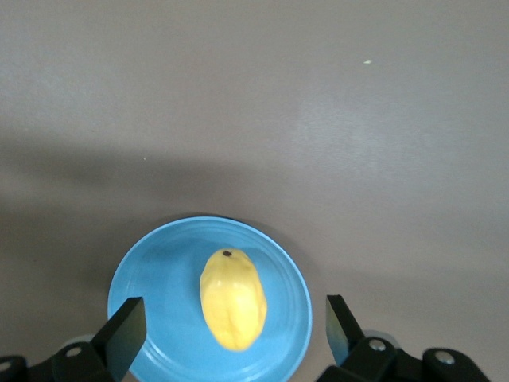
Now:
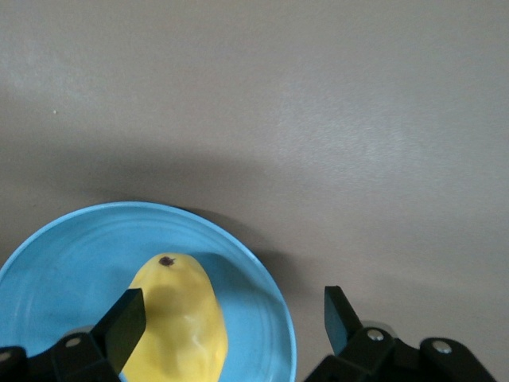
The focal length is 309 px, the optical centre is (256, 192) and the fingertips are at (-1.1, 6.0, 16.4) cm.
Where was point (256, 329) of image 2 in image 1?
[284, 297]
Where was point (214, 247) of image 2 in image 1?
[254, 244]
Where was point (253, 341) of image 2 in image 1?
[282, 306]
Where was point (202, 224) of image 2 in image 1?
[246, 229]
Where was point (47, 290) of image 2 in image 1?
[145, 276]
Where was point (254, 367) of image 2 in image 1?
[283, 324]
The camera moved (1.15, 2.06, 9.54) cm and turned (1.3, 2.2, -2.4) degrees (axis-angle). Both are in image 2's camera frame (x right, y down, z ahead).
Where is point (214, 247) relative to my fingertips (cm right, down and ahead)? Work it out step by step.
In image 1: (254, 244)
Lens distortion: small
With the camera's turn undone = (254, 244) rotated by (-1.3, -2.2, 2.4) degrees = (240, 251)
Parallax in x = 240 − 214 = 26 px
Pixels from centre = 240 − 256 = -16 px
Depth = (focal length × move right − pixels from centre × move ahead) / parallax = (309 × 1.15 − (-16) × 9.54) / 26 = (355.35 − (-152.64)) / 26 = 507.99 / 26 = 19.5 cm
Right of the camera = (x − centre x) × depth / focal length = (214 − 256) × 19.5 / 309 = -2.7 cm
Down from the camera = (y − centre y) × depth / focal length = (247 − 192) × 19.5 / 309 = 3.5 cm
Offset = (right, down, depth) − fingertips = (-2.7, 3.5, 19.5) − (-1.1, 6.0, 16.4) = (-1.6, -2.5, 3.1) cm
Between the fingers? no
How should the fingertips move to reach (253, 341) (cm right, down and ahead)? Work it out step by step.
In image 1: (282, 306)
Lens distortion: small
With the camera's turn undone = (282, 306) rotated by (-1.3, -2.2, 2.4) degrees = (265, 315)
Parallax in y = 315 − 341 = -26 px
Pixels from centre = 315 − 192 = 123 px
Depth = (focal length × move down − pixels from centre × move ahead) / parallax = (309 × 2.06 − 123 × 9.54) / (-26) = (636.54 − 1173.42) / (-26) = -536.88 / (-26) = 20.6 cm
Right of the camera = (x − centre x) × depth / focal length = (253 − 256) × 20.6 / 309 = -0.2 cm
Down from the camera = (y − centre y) × depth / focal length = (341 − 192) × 20.6 / 309 = 9.9 cm
Offset = (right, down, depth) − fingertips = (-0.2, 9.9, 20.6) − (-1.1, 6.0, 16.4) = (0.9, 3.9, 4.2) cm
Between the fingers? no
